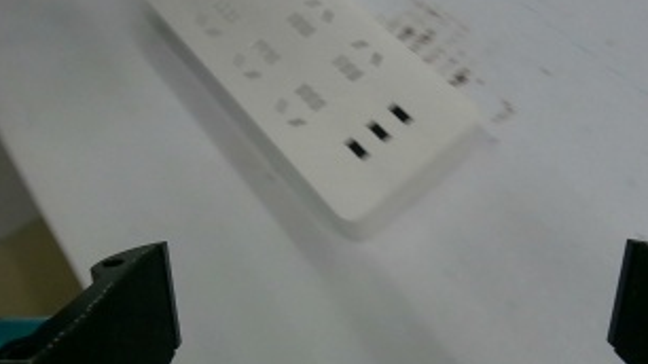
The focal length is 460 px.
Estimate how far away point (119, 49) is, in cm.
31.1
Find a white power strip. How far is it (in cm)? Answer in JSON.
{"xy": [363, 119], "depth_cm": 23.0}
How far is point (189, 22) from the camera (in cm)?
27.1
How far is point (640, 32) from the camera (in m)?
0.252
